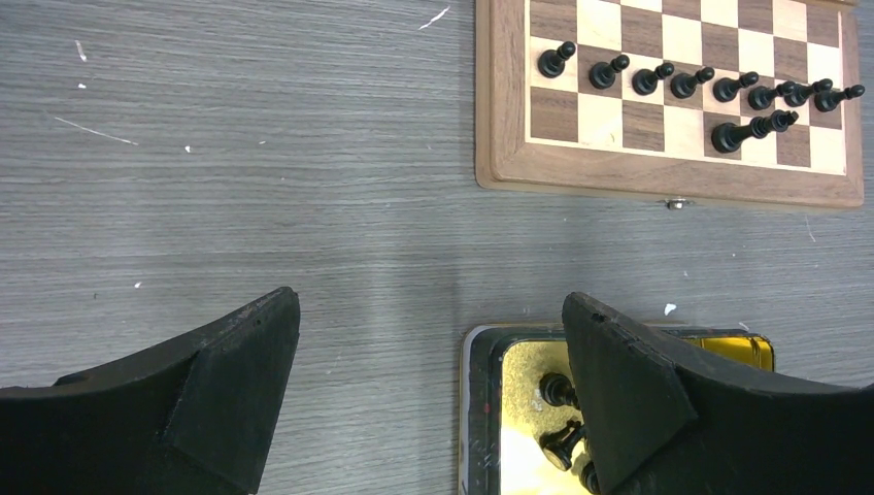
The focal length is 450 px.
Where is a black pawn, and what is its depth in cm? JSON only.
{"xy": [602, 72], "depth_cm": 25.9}
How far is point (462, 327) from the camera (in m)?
0.260
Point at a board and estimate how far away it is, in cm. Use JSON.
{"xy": [572, 138], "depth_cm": 25.7}
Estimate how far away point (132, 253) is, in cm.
21.9
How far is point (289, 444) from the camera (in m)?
0.232
